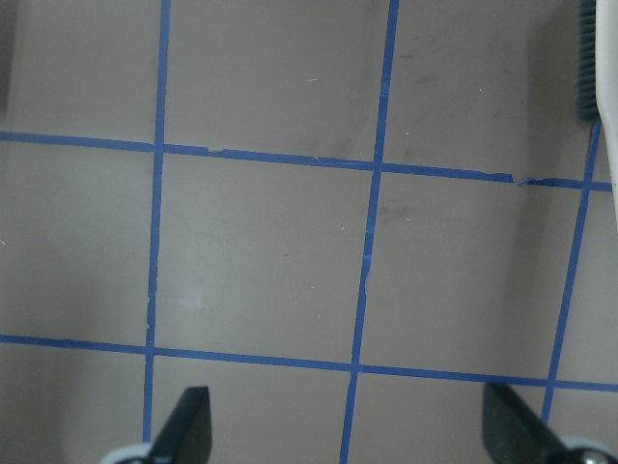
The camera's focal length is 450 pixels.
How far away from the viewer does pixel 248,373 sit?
~21.2in
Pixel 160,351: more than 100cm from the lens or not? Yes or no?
no
